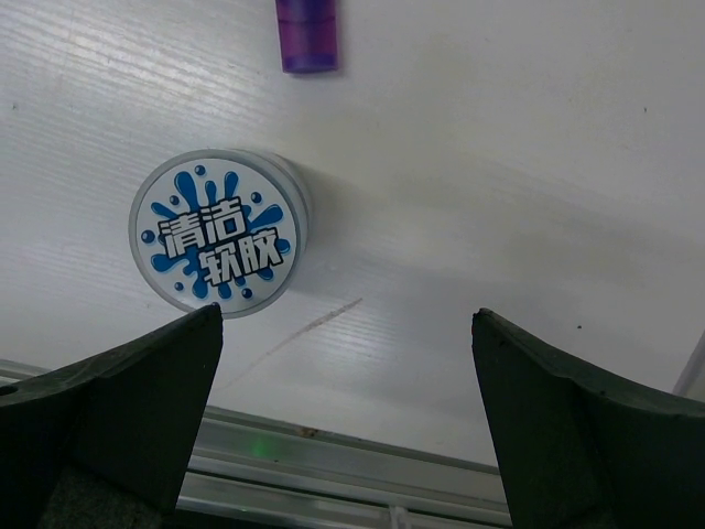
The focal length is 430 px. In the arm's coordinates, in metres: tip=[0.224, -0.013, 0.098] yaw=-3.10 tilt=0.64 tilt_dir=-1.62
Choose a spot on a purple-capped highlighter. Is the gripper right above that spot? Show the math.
Purple-capped highlighter: pixel (306, 21)
Going straight down, the gripper lands at: (341, 258)
Offset right in the picture ~ -0.014 m
Offset up in the picture ~ 0.113 m
Picture right, in the arm's axes = (cos(yaw), sin(yaw)) = (cos(-3.10), sin(-3.10)) = (-0.999, -0.042)
Picture up, in the arm's axes = (-sin(yaw), cos(yaw)) = (0.042, -0.999)
Move = offset right * picture right + offset up * picture up = -0.014 * (-0.999, -0.042) + 0.113 * (0.042, -0.999) = (0.019, -0.112) m
New position = tip + move = (0.224, -0.013) + (0.019, -0.112) = (0.243, -0.125) m
Distance to move = sqrt(0.019**2 + (-0.112)**2) = 0.114 m
Lined up (within 0.02 m)? 0.114 >= 0.02, so no
